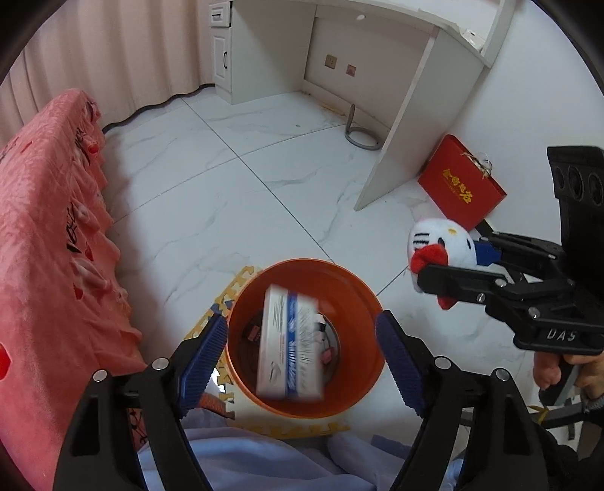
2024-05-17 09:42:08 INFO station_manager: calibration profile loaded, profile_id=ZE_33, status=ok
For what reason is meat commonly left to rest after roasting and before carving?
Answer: Resting allows the juices to redistribute, so that less liquid is lost when the meat is carved.
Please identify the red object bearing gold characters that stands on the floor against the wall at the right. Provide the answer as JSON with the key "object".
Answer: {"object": "bag"}
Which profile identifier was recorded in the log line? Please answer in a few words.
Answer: The identifier is ZE_33.
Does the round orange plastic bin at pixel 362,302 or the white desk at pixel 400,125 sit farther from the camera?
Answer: white desk
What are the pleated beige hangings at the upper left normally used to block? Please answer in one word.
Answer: Light
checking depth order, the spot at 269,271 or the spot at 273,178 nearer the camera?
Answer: spot at 269,271
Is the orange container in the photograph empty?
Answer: No, it is not empty.
